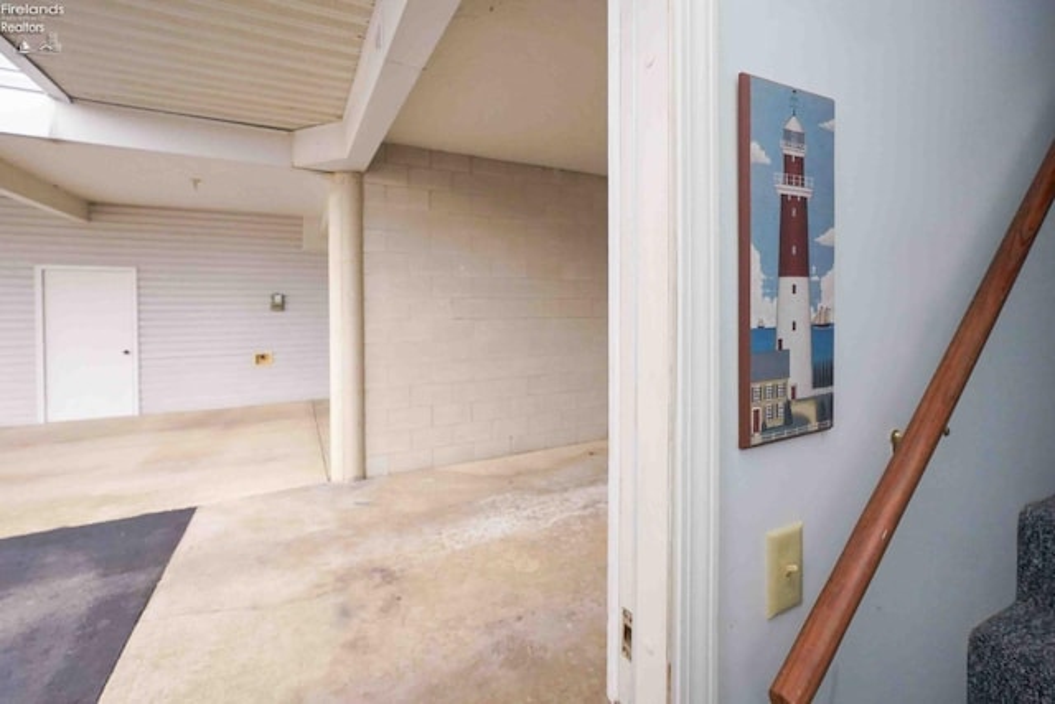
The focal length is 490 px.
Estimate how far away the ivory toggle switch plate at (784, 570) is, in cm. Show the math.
Edge pixels: (783, 526), (783, 613)
True size ≈ 14.3 cm
Apparent size = 613 − 526 = 87 px
Depth = focal length × true size ÷ apparent size = 490 × 14.3 ÷ 87 = 80.5 cm
